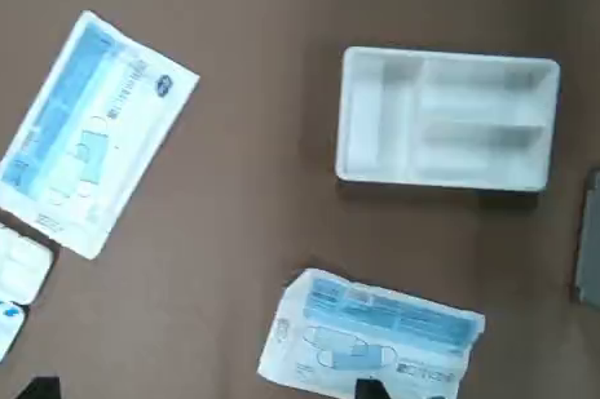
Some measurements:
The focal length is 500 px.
Question: Could you tell me the width of the white partition seen at column 449, row 120? Answer in centimeters. No need to be exact.
Answer: 15 centimeters

Question: real length of the white partition seen at column 449, row 120? Answer in centimeters. No need to be exact.
Answer: 24 centimeters

